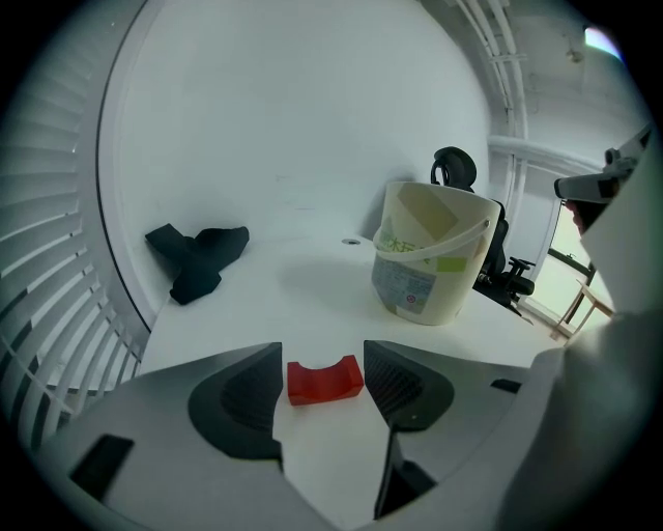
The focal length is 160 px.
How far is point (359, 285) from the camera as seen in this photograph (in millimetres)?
291

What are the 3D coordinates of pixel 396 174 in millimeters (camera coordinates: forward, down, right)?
(638, -421, 312)

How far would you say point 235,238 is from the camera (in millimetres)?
363

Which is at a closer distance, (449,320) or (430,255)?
(430,255)

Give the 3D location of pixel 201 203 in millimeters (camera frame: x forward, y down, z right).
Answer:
(335, -164, -344)

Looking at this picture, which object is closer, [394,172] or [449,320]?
[449,320]

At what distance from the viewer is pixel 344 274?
0.329m

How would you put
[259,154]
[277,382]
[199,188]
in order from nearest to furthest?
[277,382] → [199,188] → [259,154]

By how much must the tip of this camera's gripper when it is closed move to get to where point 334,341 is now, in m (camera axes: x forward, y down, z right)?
(0.066, 0.039, -0.002)

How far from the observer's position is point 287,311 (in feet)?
0.708

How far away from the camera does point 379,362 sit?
7.6 centimetres

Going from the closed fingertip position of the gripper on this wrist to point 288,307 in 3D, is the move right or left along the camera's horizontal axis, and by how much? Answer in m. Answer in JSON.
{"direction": "left", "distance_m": 0.069}

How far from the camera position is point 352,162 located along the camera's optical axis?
51.2cm

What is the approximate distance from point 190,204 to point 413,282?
530 mm

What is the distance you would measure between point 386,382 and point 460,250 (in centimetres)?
16.4

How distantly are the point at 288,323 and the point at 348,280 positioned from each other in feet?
0.493

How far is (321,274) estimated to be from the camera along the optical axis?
0.322m

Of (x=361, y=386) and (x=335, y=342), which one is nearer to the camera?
(x=361, y=386)

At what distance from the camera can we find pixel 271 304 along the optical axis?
0.226 meters

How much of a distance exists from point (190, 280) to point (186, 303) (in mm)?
37

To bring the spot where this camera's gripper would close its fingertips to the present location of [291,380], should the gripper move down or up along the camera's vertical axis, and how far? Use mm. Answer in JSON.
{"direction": "down", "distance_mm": 36}

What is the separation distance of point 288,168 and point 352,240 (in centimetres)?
32.4

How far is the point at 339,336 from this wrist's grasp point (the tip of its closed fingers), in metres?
0.081

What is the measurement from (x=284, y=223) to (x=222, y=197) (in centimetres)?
20.2

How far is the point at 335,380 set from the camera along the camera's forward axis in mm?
118

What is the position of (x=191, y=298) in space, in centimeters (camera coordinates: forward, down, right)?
(20.0, 5.4, -22.3)

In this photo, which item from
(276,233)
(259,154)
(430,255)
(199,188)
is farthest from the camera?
(276,233)
